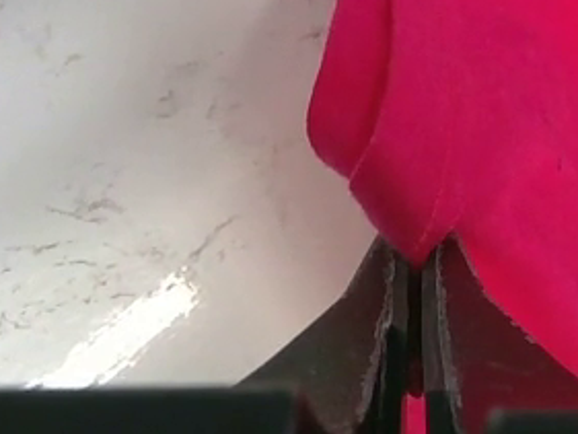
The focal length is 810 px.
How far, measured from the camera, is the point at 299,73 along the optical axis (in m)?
0.21

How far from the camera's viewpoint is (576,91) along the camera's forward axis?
246 millimetres

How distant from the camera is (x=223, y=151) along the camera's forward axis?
0.686ft

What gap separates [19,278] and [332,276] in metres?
0.08

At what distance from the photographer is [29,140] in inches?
7.66

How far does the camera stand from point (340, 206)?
224 mm

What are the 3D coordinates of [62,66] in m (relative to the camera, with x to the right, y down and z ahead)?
(-0.051, -0.035, 0.193)

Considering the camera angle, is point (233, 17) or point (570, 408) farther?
point (233, 17)

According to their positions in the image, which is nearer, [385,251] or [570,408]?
[570,408]

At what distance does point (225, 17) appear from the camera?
20.1 centimetres

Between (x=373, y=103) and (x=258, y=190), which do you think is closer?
(x=373, y=103)

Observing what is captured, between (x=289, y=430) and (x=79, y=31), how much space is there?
16.8cm

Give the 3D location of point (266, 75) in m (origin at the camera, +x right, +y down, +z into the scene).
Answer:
(-0.005, -0.036, 0.208)

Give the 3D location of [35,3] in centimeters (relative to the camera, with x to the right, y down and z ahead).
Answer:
(-5.6, -4.8, 18.8)

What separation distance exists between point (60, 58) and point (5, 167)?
28 mm

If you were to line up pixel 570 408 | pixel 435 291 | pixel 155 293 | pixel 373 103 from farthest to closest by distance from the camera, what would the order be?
1. pixel 155 293
2. pixel 373 103
3. pixel 435 291
4. pixel 570 408

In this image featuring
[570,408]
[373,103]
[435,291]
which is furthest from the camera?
[373,103]

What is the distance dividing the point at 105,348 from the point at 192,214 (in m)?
0.04

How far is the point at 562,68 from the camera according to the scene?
24.2 cm

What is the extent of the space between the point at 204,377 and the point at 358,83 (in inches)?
3.46

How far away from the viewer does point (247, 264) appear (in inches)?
8.60

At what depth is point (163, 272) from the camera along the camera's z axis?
21.2 centimetres

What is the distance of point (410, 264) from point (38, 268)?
4.25 inches
